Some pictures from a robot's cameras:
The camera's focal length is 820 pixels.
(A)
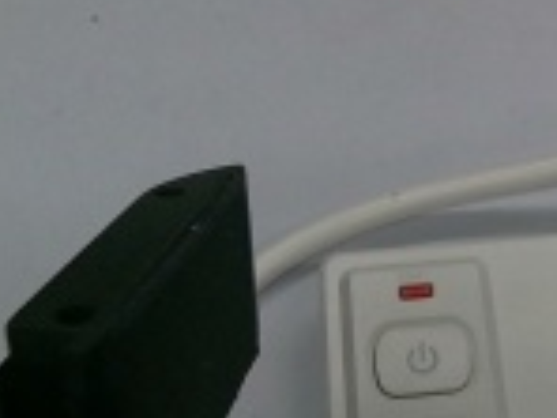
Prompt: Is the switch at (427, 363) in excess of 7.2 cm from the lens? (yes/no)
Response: Yes.

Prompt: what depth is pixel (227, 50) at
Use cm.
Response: Around 22.8 cm.

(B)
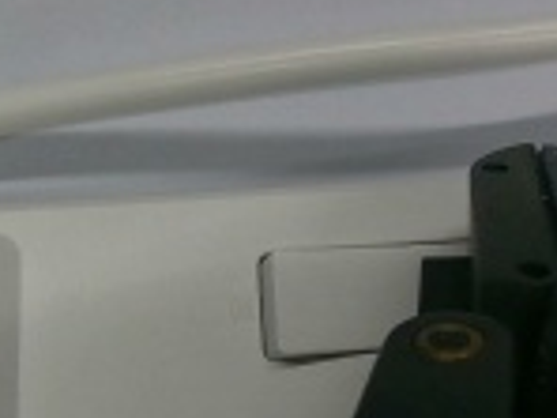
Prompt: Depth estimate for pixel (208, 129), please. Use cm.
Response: Around 14.2 cm.

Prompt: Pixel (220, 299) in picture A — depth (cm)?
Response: Around 9.4 cm.

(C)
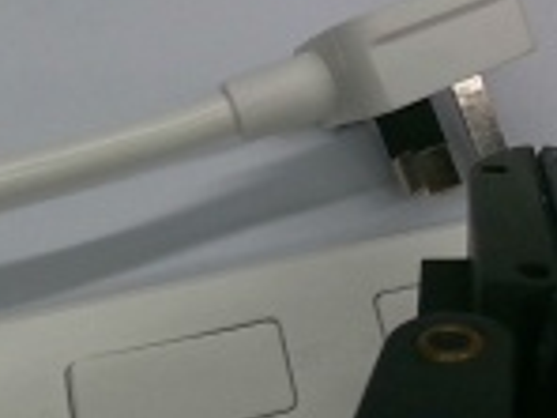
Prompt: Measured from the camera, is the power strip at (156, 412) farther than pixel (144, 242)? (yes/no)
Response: No.

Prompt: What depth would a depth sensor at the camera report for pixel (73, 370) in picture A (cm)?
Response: Around 7.3 cm.

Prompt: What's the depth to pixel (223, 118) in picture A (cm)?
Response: Around 21.9 cm.

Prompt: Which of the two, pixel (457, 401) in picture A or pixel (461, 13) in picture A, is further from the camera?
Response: Pixel (461, 13) in picture A.

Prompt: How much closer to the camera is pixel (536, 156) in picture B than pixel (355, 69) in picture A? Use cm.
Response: 11.6 cm.

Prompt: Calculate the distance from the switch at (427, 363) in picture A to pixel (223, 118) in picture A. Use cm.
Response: Around 9.3 cm.

